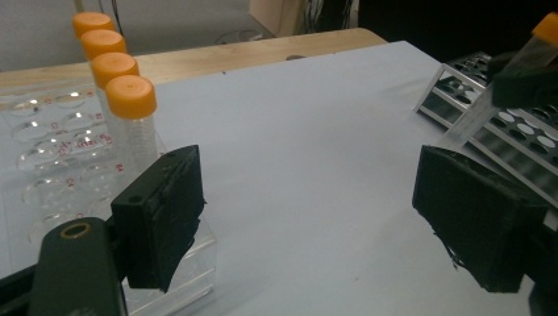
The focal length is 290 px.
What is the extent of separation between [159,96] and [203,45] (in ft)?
5.303

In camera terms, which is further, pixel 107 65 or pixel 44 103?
pixel 44 103

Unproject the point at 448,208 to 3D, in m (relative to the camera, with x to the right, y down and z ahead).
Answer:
(0.051, 0.016, 0.085)

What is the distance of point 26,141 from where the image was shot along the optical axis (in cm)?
16.4

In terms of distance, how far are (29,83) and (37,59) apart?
1.446 meters

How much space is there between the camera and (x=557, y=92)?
0.166 m

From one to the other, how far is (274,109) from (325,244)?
17.0cm

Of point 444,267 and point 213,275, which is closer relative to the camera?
point 213,275

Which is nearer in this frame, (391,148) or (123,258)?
(123,258)

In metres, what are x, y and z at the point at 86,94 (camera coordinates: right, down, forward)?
(-0.132, -0.043, 0.195)

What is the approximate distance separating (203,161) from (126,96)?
14.2cm

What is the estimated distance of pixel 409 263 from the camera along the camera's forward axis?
233 mm

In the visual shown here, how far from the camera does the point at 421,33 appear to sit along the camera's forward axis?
1134 millimetres

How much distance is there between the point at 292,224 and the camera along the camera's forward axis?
0.237m

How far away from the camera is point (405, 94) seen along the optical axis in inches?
16.59

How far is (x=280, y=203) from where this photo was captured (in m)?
0.249

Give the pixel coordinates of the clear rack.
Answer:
(53, 152)

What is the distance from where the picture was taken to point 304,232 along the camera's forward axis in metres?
0.234
